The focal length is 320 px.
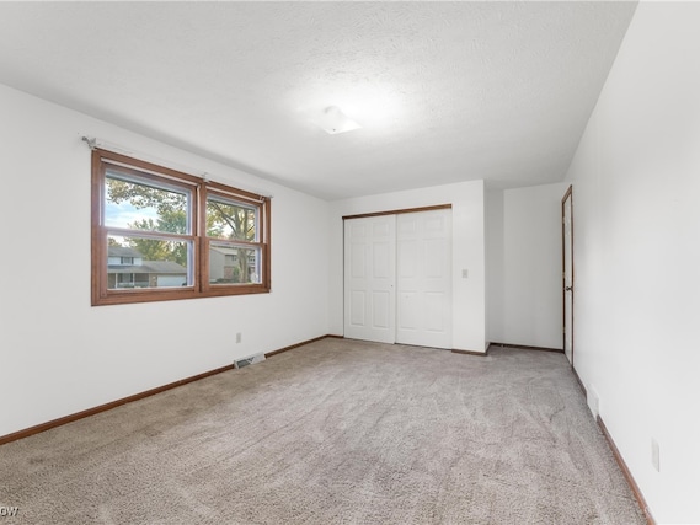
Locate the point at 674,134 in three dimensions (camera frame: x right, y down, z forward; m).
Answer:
(1.23, -0.49, 1.25)

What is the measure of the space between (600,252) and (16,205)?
4.11 metres

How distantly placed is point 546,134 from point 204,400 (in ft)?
12.8

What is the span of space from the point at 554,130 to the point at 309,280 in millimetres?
3682

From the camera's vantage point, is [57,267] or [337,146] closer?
[57,267]

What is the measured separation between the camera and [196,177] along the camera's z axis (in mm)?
3389

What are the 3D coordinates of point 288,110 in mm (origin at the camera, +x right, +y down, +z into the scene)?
(-474, -1165, 2441)

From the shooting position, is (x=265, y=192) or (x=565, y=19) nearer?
(x=565, y=19)

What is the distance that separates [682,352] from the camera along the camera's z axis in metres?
1.20

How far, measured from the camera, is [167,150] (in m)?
3.11

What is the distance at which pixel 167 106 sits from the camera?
238cm

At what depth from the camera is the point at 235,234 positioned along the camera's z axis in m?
3.98

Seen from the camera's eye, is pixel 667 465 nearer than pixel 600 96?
Yes

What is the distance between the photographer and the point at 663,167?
1.34 m

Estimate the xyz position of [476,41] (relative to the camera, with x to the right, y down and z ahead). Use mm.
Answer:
(677, -1189, 1739)

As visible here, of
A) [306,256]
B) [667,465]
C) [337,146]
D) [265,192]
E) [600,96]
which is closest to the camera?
[667,465]

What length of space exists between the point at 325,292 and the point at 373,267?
0.98 metres

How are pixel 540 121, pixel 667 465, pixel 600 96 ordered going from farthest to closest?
pixel 540 121
pixel 600 96
pixel 667 465

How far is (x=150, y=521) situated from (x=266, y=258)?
3155mm

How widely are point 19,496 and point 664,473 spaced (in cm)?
302

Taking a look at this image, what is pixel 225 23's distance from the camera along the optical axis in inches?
62.9

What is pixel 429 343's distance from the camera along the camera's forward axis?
15.8 feet

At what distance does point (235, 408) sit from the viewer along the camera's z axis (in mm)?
2678
